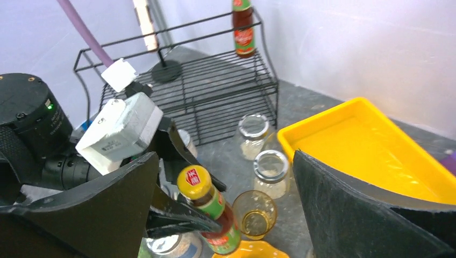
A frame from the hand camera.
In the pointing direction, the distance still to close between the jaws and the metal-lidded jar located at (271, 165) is 0.156 m.
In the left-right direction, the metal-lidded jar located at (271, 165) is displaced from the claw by 0.090 m right.
